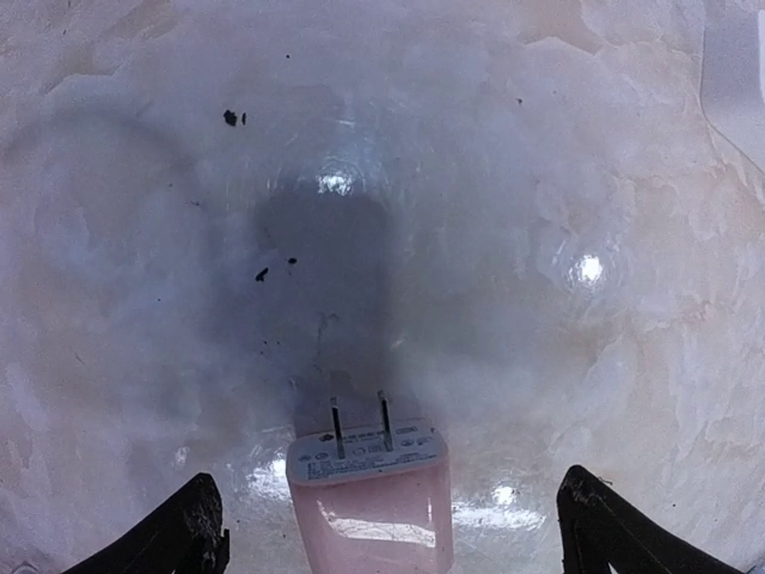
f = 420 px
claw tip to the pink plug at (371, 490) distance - 0.5cm
